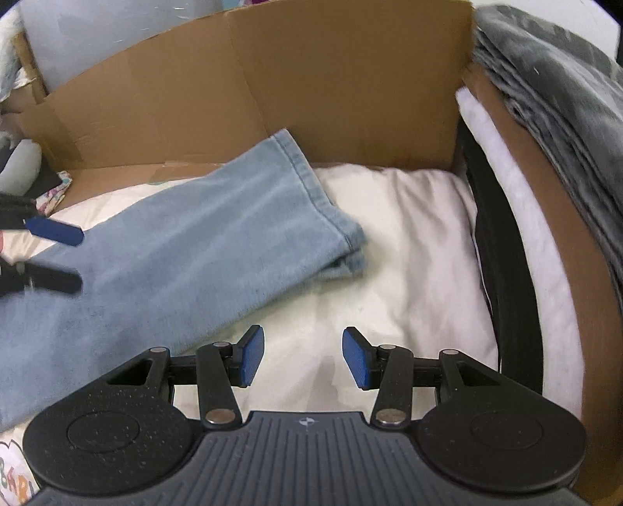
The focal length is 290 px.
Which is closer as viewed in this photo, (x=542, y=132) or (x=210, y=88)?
(x=542, y=132)

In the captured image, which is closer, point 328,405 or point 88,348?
point 328,405

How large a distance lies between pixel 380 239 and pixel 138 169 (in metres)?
0.433

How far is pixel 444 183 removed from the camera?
0.260m

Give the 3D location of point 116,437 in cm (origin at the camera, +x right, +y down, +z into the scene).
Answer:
(-4.0, 3.4, 4.2)

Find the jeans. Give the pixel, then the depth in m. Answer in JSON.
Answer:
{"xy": [187, 249], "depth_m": 0.263}

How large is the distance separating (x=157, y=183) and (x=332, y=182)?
10.28 inches

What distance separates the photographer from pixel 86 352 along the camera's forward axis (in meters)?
0.209

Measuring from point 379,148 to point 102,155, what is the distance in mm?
522

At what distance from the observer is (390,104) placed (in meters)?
0.232

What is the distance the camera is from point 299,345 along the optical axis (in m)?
0.203

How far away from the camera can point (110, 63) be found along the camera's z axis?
0.867ft

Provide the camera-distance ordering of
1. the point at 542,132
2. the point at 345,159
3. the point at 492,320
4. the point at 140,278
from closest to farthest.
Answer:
1. the point at 542,132
2. the point at 492,320
3. the point at 140,278
4. the point at 345,159

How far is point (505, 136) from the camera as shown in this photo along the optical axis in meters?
0.126

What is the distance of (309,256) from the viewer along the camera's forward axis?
0.235 m

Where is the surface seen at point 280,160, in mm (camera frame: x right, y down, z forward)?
(-34, -119, 303)

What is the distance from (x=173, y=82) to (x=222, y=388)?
0.374 meters

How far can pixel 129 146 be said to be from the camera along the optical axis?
40.1cm
